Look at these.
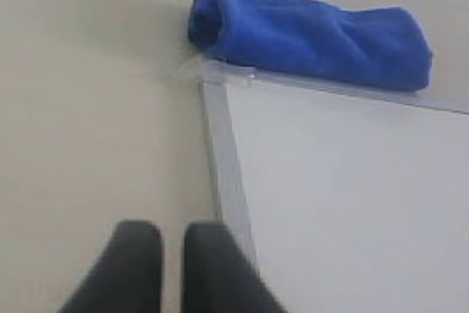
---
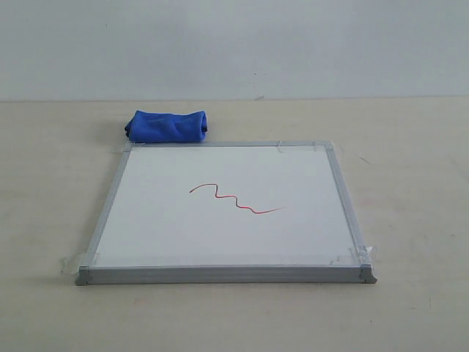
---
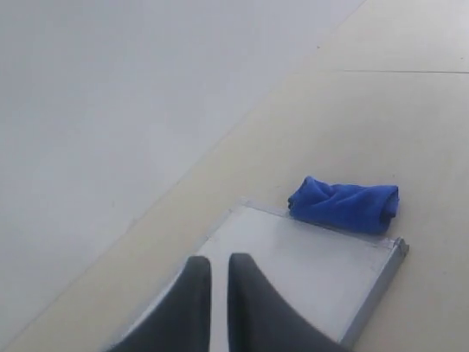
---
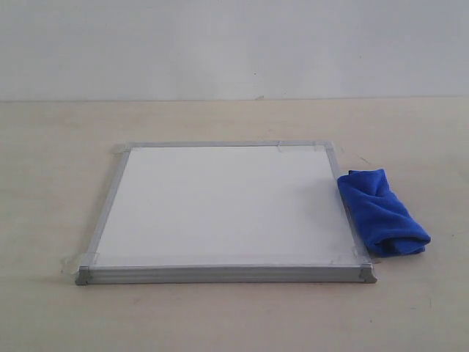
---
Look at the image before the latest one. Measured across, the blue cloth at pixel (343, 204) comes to 69 mm.
